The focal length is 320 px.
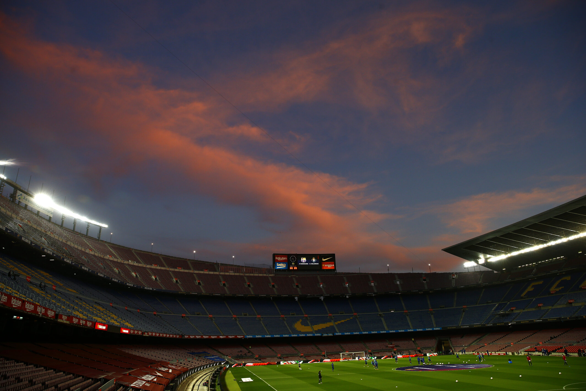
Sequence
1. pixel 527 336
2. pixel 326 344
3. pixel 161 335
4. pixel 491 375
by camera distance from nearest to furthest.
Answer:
pixel 491 375, pixel 161 335, pixel 527 336, pixel 326 344

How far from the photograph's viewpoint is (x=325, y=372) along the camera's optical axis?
135ft

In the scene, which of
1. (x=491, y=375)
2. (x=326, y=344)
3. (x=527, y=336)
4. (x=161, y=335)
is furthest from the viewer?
(x=326, y=344)

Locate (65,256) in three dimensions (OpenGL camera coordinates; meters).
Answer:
(-30.44, -8.19, -43.25)

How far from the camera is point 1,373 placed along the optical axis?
17.5 m

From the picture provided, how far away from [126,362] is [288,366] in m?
26.7

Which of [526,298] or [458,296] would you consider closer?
[526,298]

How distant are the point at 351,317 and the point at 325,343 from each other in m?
9.70

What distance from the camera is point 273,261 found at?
79938 millimetres

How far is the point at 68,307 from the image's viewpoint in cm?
3484

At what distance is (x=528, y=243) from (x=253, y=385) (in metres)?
57.2

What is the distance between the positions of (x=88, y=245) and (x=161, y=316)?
62.7 feet

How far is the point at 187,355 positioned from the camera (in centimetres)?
5403

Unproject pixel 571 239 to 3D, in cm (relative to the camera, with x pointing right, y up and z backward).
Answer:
(4655, -732, -5400)

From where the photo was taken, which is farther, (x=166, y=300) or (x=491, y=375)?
(x=166, y=300)

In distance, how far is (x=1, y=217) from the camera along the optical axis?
3500 centimetres

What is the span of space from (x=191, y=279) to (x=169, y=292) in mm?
7318

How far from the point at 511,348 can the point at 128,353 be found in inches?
2439

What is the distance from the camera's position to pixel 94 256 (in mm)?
56875

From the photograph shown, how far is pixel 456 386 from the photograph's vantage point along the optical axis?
26484 mm

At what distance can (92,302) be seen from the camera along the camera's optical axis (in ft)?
145

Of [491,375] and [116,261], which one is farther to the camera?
[116,261]

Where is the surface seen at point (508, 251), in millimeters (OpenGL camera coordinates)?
(44584, -11483, -66625)
